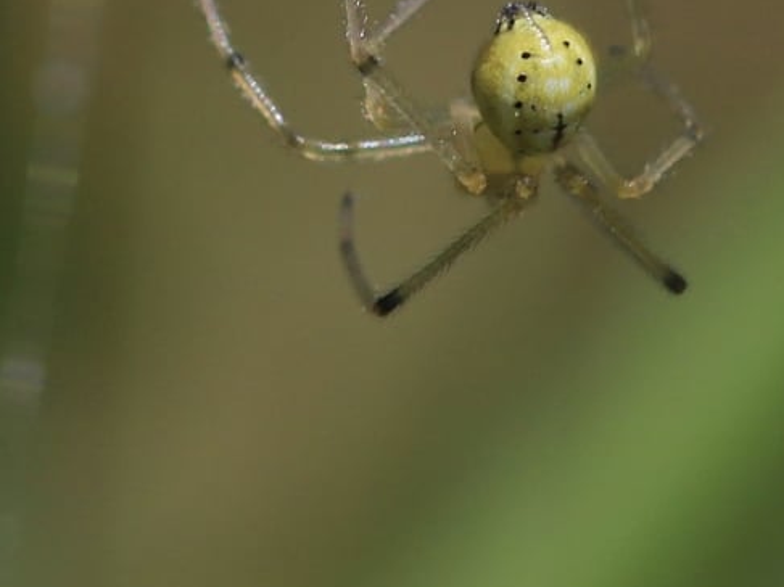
Can you tell how far the spider near x=498, y=116 is from the camera?

5.0 centimetres

For this image, determine the depth of pixel x=533, y=100.

4.9 centimetres

At what distance from the camera does pixel x=393, y=131 appear?

5.4 centimetres

distance from pixel x=393, y=131 to the spider near x=498, y=116?

0.5 centimetres

